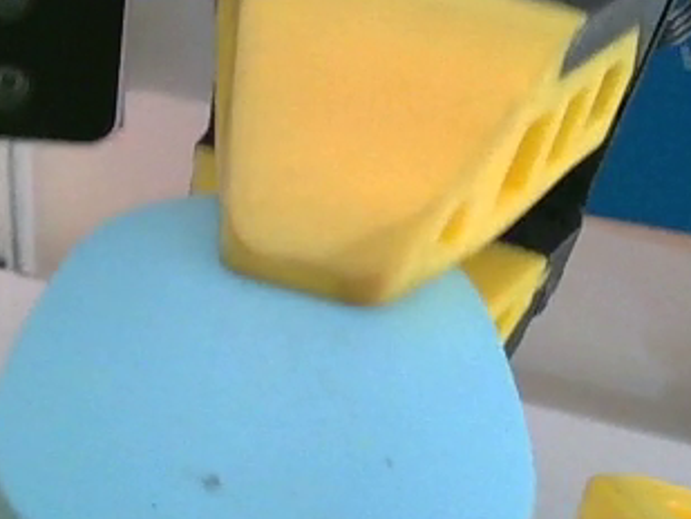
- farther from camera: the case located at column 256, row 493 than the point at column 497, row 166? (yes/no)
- no
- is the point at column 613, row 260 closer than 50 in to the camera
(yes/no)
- yes
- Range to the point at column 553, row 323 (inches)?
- approx. 28.4 in
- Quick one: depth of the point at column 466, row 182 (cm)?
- approx. 8.1 cm
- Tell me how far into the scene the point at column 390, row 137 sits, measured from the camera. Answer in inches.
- approx. 3.2 in
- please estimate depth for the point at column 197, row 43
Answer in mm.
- approx. 164 mm
